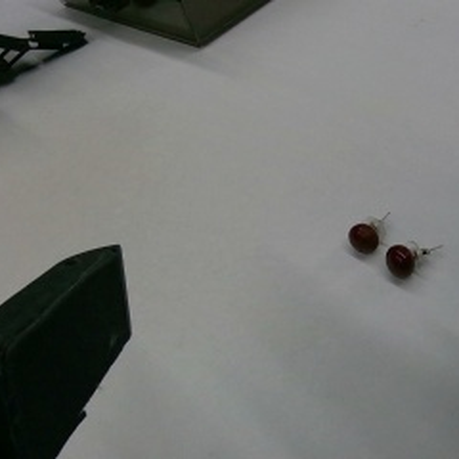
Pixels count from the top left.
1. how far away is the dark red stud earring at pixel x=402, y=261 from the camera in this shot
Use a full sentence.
The distance between the lens and the dark red stud earring at pixel x=402, y=261 is 5.5 in.
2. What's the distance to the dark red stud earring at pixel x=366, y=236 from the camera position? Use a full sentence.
The dark red stud earring at pixel x=366, y=236 sits 5.8 in from the camera.
